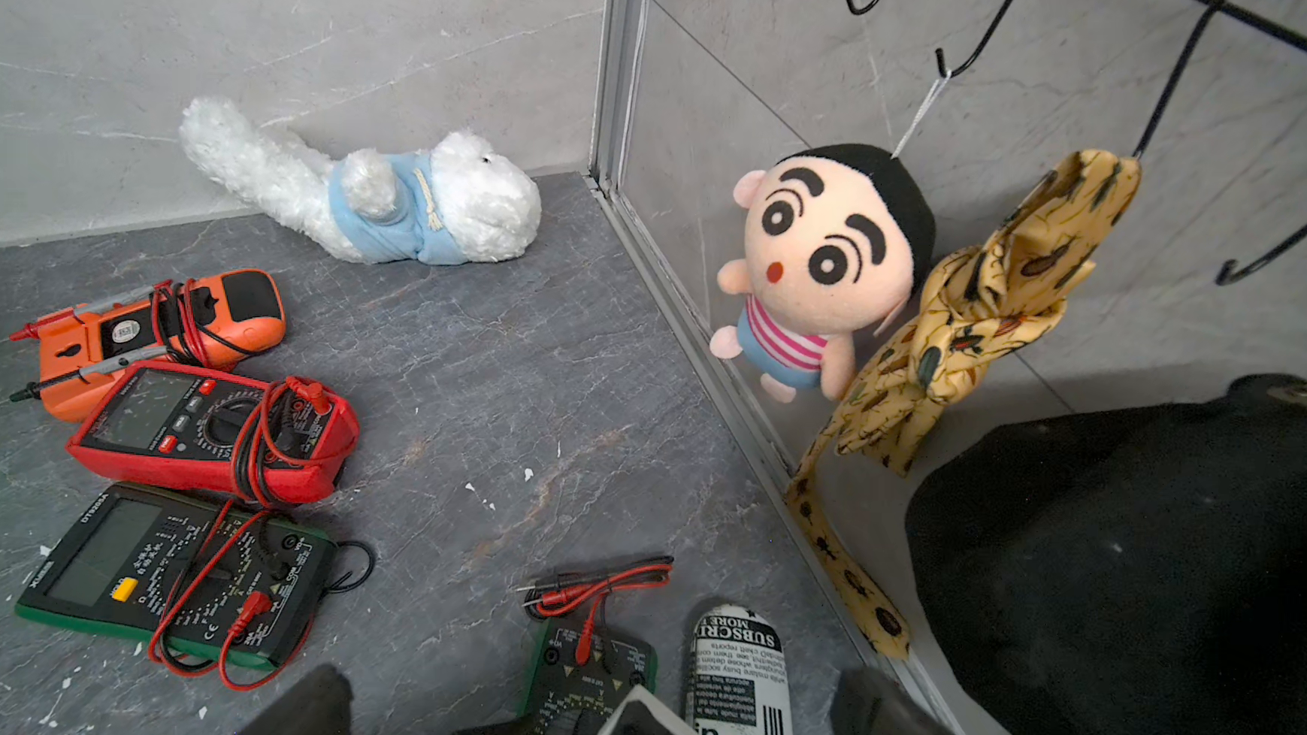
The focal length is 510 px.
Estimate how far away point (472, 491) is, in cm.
40.1
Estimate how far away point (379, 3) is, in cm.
49.2
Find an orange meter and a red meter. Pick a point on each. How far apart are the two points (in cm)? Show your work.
Orange meter: pixel (210, 321), depth: about 40.9 cm
Red meter: pixel (186, 427), depth: about 35.1 cm
Gap across the image: about 8.2 cm
Depth gap = 40.9 - 35.1 = 5.8 cm
Total distance = sqrt(gap across the image^2 + depth gap^2) = sqrt(8.2^2 + 5.8^2) = 10.0 cm
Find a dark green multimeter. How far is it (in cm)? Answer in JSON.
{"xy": [100, 588], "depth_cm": 30.9}
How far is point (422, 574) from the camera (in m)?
0.362
